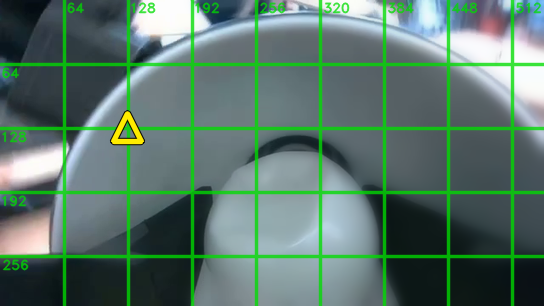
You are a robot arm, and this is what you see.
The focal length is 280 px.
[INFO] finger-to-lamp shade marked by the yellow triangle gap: 6.5 centimeters
